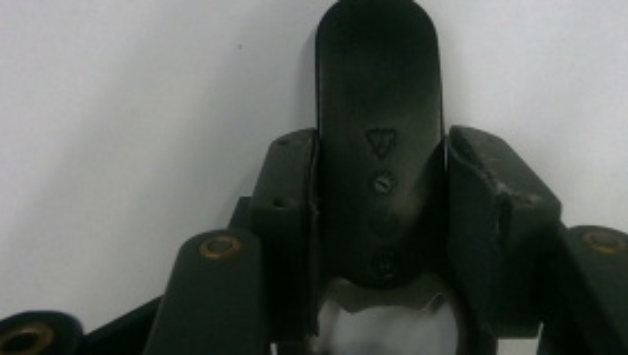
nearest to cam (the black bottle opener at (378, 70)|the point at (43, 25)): The black bottle opener at (378, 70)
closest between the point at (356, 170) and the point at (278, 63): The point at (356, 170)
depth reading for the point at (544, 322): 72 mm
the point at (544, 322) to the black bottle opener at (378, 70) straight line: 52 mm
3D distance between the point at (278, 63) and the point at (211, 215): 38 mm
